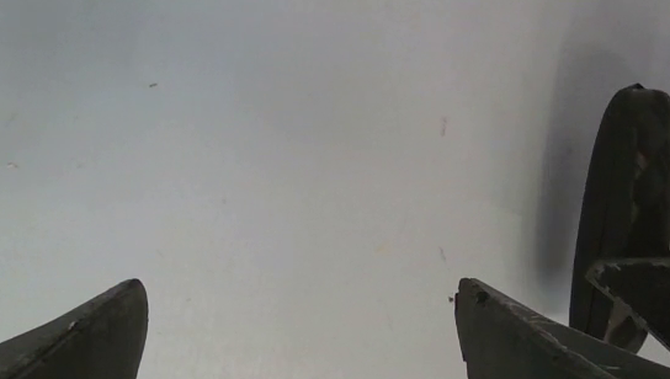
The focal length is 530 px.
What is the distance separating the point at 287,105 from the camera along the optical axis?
24.4 cm

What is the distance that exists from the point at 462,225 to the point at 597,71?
0.142m

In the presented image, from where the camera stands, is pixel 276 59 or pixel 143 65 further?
pixel 276 59

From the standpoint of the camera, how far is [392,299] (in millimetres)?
284

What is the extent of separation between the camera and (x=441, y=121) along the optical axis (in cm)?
29.1

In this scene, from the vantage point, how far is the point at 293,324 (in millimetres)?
255

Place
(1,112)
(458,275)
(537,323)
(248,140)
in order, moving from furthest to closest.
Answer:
(458,275)
(248,140)
(1,112)
(537,323)

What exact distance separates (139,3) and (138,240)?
9.5 centimetres

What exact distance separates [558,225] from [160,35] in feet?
0.872

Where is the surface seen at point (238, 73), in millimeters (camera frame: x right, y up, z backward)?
(-42, 50, -231)

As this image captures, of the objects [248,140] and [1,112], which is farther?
[248,140]

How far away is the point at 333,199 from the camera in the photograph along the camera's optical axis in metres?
0.261

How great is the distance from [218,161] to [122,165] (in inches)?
1.58

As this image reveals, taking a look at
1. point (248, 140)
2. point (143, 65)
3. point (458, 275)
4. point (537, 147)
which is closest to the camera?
point (143, 65)

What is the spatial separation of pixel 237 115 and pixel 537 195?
19.9 centimetres

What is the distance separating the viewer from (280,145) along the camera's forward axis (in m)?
0.244

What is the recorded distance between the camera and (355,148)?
10.42 inches

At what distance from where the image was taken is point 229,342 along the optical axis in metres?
0.239

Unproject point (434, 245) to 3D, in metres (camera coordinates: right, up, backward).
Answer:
(0.055, -0.032, -0.296)

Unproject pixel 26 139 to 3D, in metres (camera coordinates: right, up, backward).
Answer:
(-0.115, 0.019, -0.192)

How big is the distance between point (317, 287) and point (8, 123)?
151 mm

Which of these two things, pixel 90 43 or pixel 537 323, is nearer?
pixel 537 323

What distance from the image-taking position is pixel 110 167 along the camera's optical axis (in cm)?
20.7
